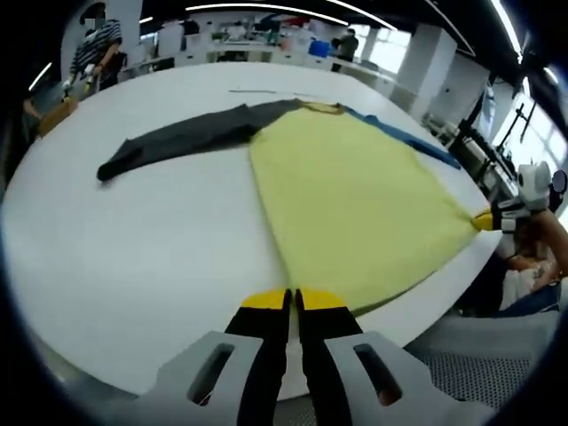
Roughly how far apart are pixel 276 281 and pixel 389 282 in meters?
0.110

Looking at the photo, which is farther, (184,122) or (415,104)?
(415,104)

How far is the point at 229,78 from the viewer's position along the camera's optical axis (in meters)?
0.508

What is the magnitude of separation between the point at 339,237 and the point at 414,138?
0.464 metres

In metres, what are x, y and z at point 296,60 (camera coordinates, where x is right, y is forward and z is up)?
(0.061, 1.766, 1.813)

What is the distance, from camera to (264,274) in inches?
6.00

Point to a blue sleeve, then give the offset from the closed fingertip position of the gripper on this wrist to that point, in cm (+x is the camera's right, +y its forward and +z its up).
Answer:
[408,142], offset (30.5, 27.4, 22.5)

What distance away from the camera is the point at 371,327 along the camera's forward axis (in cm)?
13.4

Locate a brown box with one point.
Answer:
(53,114)

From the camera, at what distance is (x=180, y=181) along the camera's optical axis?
19.8cm

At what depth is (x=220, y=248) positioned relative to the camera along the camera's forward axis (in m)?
0.159

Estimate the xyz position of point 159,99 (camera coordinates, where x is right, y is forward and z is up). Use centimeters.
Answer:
(-37.1, 36.1, 30.8)

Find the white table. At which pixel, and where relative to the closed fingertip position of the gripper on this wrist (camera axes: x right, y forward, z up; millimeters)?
(133, 257), offset (-151, 6, 4)

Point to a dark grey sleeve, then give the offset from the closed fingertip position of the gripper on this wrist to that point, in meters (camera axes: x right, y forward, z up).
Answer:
(177, 138), offset (-0.182, 0.125, 0.167)

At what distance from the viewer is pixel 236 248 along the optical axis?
0.534 feet

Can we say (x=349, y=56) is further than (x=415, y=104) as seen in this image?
Yes

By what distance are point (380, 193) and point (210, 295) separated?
0.236 meters

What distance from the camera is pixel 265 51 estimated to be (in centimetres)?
165.5

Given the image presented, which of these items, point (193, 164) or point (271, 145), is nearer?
point (193, 164)

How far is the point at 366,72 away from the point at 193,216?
127.67 inches

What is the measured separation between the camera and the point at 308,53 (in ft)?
5.963
